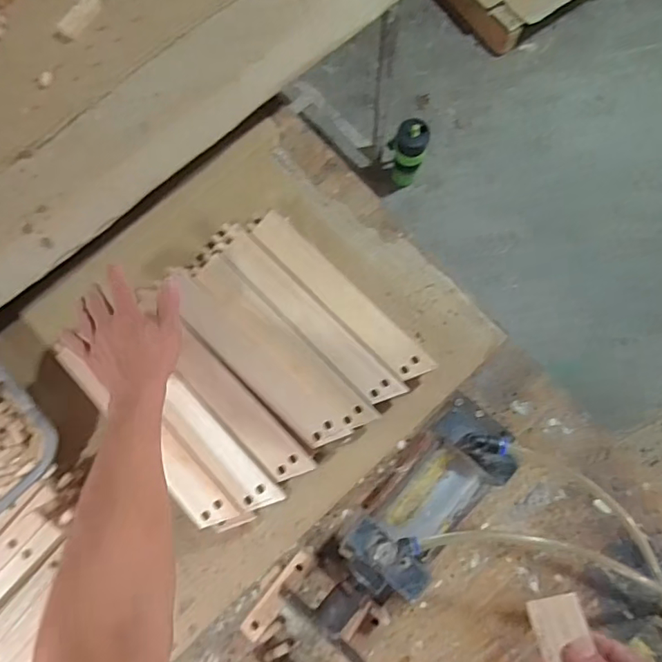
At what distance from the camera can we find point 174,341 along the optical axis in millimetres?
551

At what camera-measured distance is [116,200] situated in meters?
0.639

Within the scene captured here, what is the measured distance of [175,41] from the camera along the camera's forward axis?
67.1cm

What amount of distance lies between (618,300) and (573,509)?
3.198ft

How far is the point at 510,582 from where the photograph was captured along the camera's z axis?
604 millimetres

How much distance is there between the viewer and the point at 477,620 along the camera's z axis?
0.599 metres

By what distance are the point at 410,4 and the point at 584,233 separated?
85.8 cm

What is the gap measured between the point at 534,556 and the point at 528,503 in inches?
2.43

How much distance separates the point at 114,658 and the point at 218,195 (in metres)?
0.558

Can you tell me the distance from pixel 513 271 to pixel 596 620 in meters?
0.913

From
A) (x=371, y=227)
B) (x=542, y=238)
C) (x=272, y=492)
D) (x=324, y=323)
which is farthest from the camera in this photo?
(x=542, y=238)

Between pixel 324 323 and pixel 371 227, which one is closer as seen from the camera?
pixel 324 323

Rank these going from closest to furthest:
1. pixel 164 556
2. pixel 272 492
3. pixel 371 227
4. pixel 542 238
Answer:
pixel 164 556
pixel 272 492
pixel 371 227
pixel 542 238

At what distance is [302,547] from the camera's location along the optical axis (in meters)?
0.607

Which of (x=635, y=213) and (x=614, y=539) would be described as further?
(x=635, y=213)

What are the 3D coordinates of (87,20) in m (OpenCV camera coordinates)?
(-0.317, -0.404, 0.666)

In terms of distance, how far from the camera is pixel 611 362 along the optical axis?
3.894 feet

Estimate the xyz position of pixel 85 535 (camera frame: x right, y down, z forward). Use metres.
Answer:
(-0.176, 0.146, 0.366)

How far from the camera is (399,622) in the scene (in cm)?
59.5

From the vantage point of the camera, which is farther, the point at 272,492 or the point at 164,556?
the point at 272,492

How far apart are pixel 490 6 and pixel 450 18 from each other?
111 millimetres

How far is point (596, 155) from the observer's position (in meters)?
1.392

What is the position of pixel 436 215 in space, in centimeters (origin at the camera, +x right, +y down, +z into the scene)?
(29.6, -32.3, 143.5)
